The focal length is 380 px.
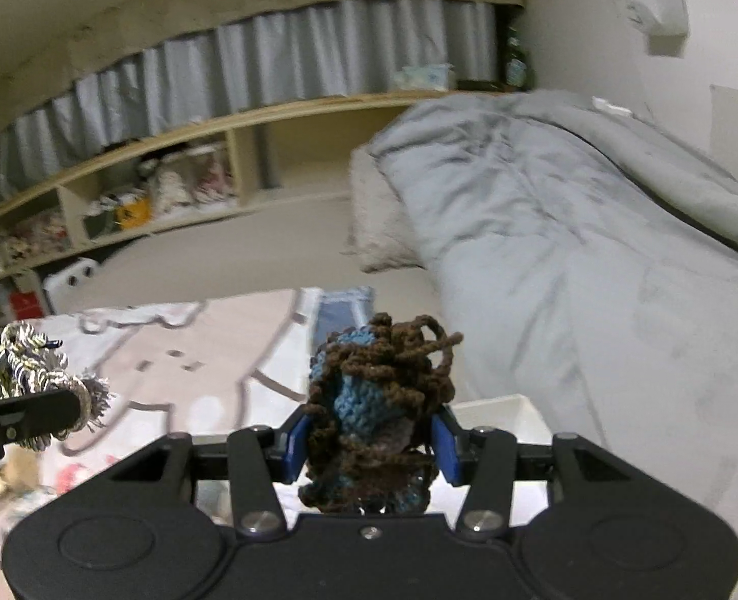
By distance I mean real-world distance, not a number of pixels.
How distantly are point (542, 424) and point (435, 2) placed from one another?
1.389m

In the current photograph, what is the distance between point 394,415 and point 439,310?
1.571ft

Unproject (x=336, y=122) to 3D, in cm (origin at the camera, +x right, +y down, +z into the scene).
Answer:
(-11.4, -61.3, 120.5)

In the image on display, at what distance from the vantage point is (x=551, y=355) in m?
0.315

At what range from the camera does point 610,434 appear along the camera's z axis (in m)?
0.224

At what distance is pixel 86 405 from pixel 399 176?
0.659 metres

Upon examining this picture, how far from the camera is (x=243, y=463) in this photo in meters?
0.076

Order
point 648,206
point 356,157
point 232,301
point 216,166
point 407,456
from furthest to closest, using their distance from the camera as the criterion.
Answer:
point 216,166 → point 356,157 → point 232,301 → point 648,206 → point 407,456

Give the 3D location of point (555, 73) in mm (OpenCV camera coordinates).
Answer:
(607, -760, 978)

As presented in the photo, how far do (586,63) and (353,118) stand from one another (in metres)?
0.790

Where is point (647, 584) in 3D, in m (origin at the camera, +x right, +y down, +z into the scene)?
(0.039, 0.039, 0.030)

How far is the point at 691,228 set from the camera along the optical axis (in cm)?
37.7

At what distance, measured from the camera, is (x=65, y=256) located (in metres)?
1.090

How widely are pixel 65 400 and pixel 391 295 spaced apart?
0.554 m

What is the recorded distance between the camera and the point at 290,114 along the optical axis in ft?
3.132

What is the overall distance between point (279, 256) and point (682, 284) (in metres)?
0.737

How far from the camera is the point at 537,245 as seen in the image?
450 millimetres

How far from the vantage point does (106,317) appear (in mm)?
604

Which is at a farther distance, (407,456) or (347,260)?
(347,260)

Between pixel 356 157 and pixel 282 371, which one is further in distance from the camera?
pixel 356 157

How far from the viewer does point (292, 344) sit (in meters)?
0.479

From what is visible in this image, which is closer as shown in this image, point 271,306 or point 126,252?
point 271,306

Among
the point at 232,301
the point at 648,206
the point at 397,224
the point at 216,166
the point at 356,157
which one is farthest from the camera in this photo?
the point at 216,166
